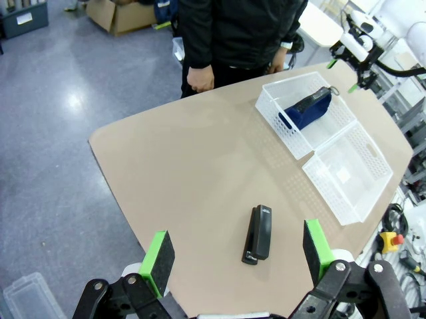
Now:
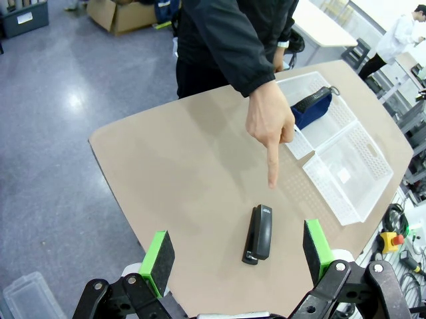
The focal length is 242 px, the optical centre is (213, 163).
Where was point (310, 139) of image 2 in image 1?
[310, 139]
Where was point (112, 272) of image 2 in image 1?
[112, 272]
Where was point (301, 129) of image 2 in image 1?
[300, 129]
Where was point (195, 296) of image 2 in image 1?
[195, 296]
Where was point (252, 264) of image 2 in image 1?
[252, 264]
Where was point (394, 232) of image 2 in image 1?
[393, 232]
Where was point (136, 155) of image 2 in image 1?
[135, 156]
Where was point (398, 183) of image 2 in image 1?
[397, 183]
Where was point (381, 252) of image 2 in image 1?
[380, 252]
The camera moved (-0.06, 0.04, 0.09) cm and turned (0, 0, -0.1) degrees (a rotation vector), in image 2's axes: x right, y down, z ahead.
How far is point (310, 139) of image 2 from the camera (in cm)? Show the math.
Same point in image 1: (310, 139)
Lens distortion: too large to triangulate
Estimated depth ≈ 66.2 cm
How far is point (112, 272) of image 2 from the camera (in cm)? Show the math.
Same point in image 1: (112, 272)
Lens distortion: too large to triangulate
Estimated depth ≈ 108.1 cm
